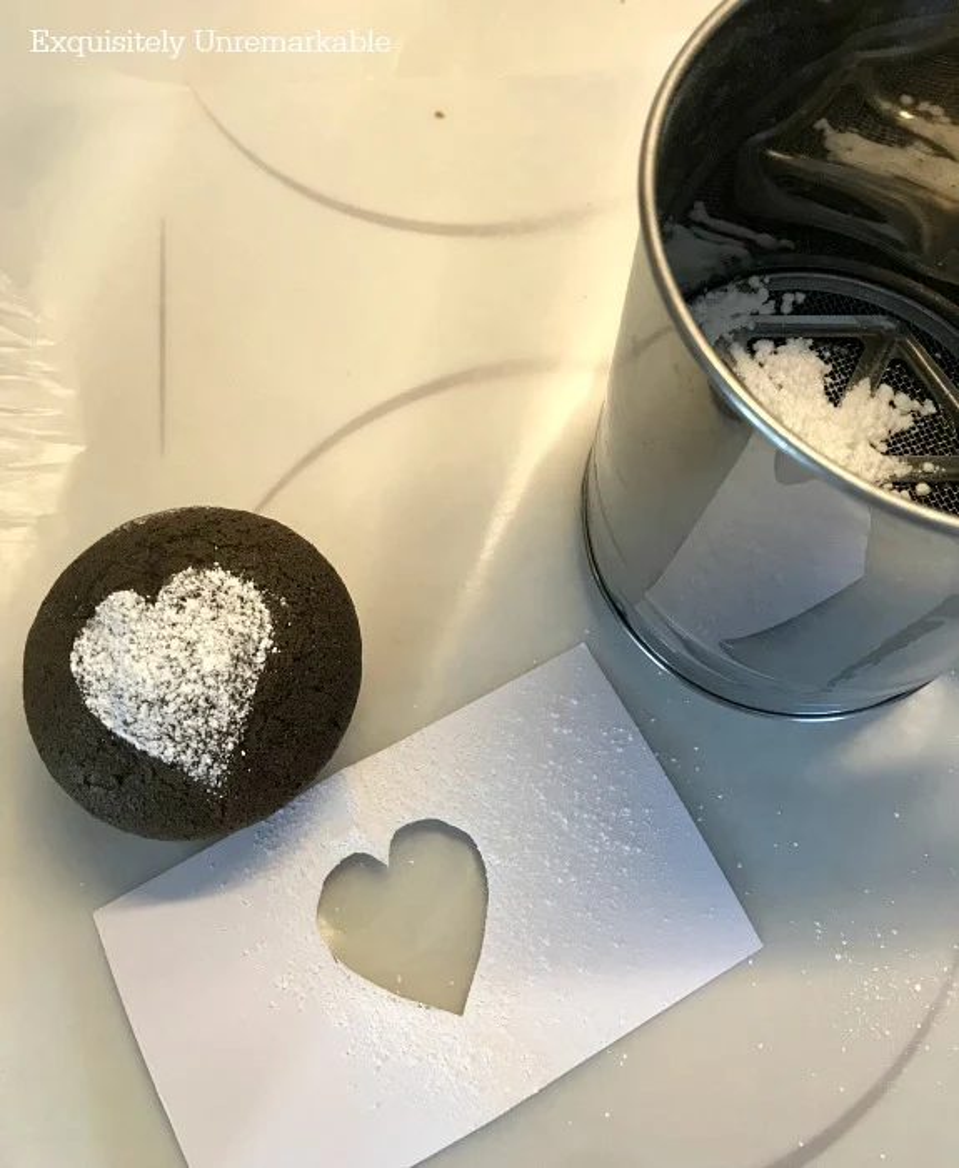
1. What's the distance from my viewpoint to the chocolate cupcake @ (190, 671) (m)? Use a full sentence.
The camera is separated from the chocolate cupcake @ (190, 671) by 0.338 meters.
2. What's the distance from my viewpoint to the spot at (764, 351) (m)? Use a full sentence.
The camera is separated from the spot at (764, 351) by 0.383 meters.
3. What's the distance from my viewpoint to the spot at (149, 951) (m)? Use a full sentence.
The camera is separated from the spot at (149, 951) by 0.361 meters.
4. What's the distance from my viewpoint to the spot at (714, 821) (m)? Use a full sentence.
The camera is separated from the spot at (714, 821) by 0.373 meters.
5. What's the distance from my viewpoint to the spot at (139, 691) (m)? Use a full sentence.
The camera is separated from the spot at (139, 691) by 0.337 meters.
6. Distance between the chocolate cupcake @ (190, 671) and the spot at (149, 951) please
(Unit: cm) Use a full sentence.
The segment joining the chocolate cupcake @ (190, 671) and the spot at (149, 951) has a length of 6.6 centimeters.
